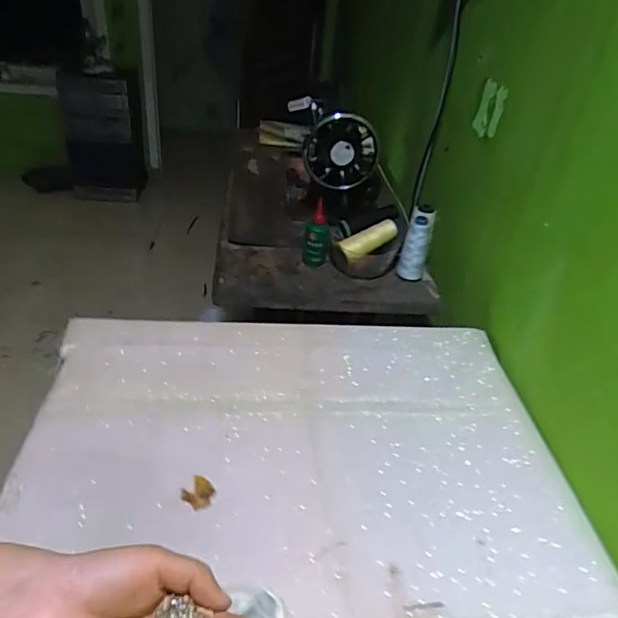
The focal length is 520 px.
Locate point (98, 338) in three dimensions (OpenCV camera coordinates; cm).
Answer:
(-28.3, 4.0, 70.2)

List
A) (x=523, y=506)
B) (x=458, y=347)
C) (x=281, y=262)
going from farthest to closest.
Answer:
1. (x=281, y=262)
2. (x=458, y=347)
3. (x=523, y=506)

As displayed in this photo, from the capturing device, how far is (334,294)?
2.836 feet

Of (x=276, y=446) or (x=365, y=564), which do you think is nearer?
(x=365, y=564)

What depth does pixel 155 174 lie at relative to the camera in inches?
96.10

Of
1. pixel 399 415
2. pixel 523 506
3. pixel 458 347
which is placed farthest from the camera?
pixel 458 347

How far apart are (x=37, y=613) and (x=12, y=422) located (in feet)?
4.548

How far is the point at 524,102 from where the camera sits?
2.304 feet

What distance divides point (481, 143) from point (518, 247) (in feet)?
0.686

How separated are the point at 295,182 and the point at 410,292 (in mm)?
432

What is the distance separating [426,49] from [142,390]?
86.4cm

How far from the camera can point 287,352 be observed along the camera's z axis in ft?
2.383

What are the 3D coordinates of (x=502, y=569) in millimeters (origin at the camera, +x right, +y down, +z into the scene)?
(187, 251, 505)

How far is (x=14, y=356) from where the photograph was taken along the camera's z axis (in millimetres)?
1698

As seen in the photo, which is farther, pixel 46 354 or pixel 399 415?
pixel 46 354

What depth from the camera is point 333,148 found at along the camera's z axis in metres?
0.861

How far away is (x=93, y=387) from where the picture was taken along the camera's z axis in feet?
2.109

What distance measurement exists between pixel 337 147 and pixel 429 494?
561 millimetres

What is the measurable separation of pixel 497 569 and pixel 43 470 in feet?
1.545

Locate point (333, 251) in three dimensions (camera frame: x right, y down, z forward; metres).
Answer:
(0.043, -0.098, 0.896)

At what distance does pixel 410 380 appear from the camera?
697 millimetres

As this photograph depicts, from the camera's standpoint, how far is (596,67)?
0.565 meters

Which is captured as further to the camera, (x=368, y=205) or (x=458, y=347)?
(x=368, y=205)
